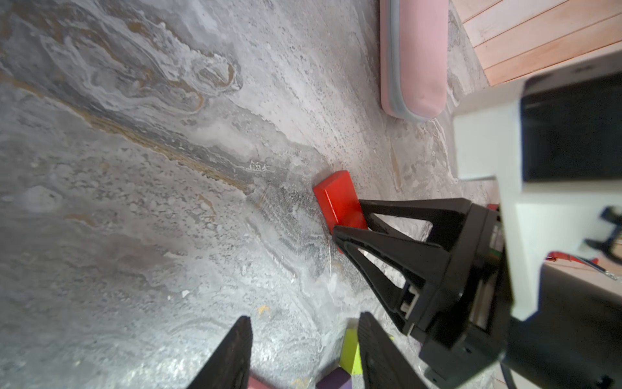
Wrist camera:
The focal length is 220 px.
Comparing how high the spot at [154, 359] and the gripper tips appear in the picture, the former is lower.
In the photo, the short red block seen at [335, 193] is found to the right of the gripper.
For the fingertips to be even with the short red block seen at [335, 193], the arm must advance 0.09 m.
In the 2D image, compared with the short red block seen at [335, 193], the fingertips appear lower.
